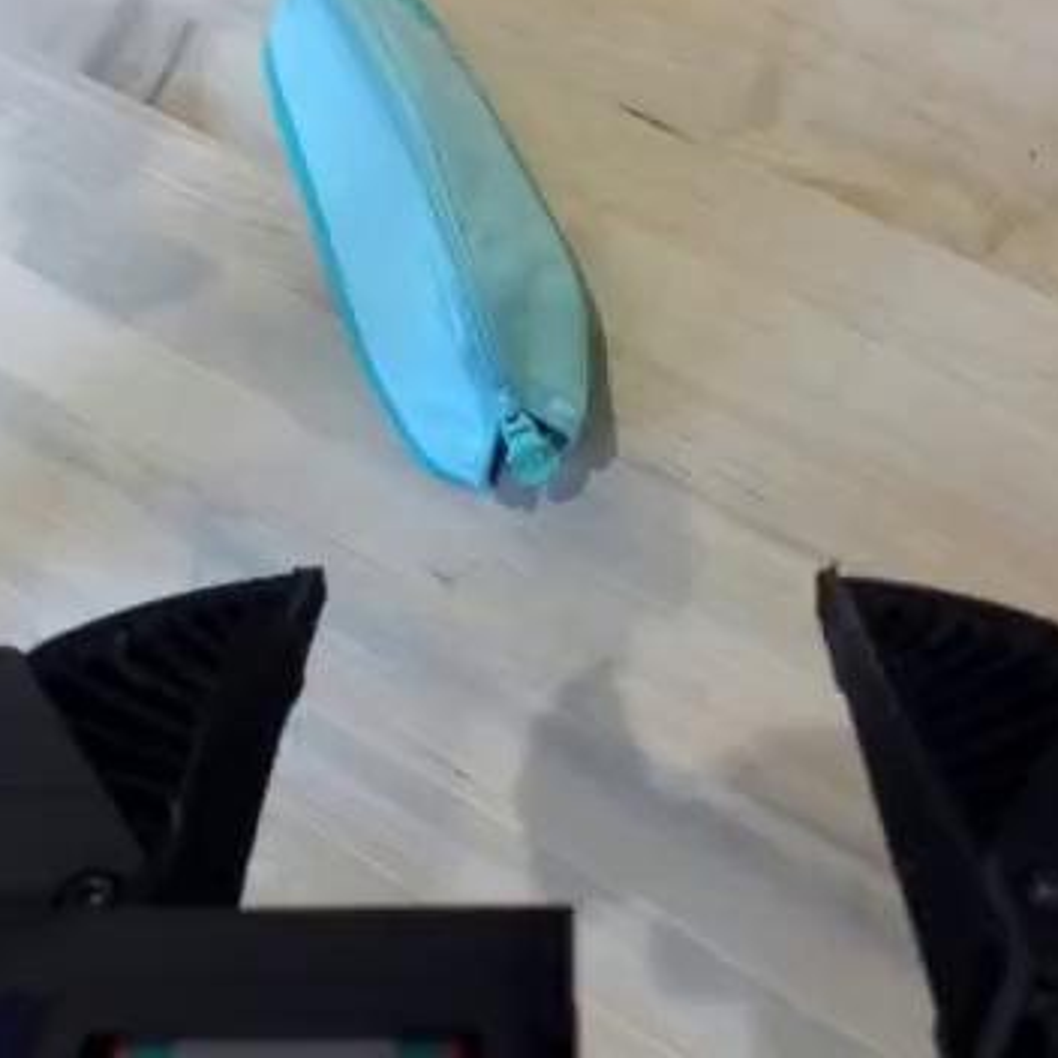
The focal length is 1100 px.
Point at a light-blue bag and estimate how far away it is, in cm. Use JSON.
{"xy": [443, 247], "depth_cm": 38.1}
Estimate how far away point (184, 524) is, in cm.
46.3
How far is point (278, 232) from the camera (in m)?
0.479
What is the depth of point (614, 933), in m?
0.411
